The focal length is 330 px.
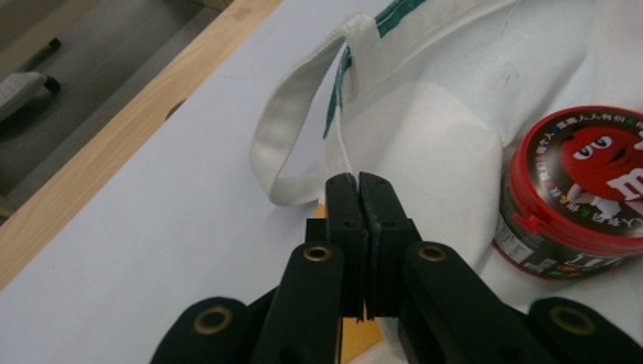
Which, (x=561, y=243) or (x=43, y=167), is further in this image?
(x=43, y=167)

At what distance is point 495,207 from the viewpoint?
167mm

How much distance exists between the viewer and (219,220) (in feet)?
0.82

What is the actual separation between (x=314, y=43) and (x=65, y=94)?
1604 millimetres

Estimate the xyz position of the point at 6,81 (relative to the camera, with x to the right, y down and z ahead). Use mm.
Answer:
(-1338, -429, 1390)

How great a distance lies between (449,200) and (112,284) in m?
0.25

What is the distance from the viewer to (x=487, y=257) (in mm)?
191

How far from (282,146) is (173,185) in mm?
128

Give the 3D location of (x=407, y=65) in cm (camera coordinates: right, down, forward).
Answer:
(4.9, -6.7, 18.9)

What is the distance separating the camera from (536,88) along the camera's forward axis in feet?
0.61

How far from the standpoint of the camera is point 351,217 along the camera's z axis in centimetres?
8.7

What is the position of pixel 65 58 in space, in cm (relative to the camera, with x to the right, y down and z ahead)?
(-123.5, -59.7, 157.3)

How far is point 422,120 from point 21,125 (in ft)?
6.01

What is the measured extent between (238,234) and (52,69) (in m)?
1.88

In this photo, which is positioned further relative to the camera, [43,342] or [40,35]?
[40,35]

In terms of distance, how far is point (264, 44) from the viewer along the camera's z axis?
333mm

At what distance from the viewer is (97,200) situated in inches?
11.37

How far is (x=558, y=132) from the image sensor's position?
0.14 metres

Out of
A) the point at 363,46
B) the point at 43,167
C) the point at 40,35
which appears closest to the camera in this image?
the point at 363,46

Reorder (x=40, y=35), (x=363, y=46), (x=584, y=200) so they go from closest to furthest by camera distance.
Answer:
(x=584, y=200)
(x=363, y=46)
(x=40, y=35)

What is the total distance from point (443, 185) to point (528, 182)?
42 millimetres

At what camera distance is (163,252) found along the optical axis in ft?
0.82
